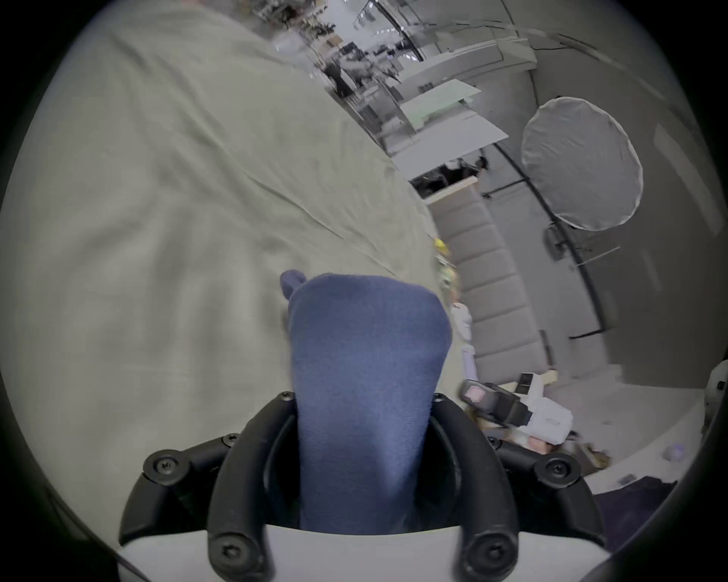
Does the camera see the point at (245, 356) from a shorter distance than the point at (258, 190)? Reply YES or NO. YES
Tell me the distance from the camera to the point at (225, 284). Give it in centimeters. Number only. 16.8
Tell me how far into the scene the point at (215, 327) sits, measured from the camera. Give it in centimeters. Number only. 14.9
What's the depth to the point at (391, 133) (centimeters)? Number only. 353.7
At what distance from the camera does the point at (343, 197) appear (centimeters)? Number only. 40.9
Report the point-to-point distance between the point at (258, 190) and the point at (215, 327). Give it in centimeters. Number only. 17.6
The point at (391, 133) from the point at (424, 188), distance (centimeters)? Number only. 131.1
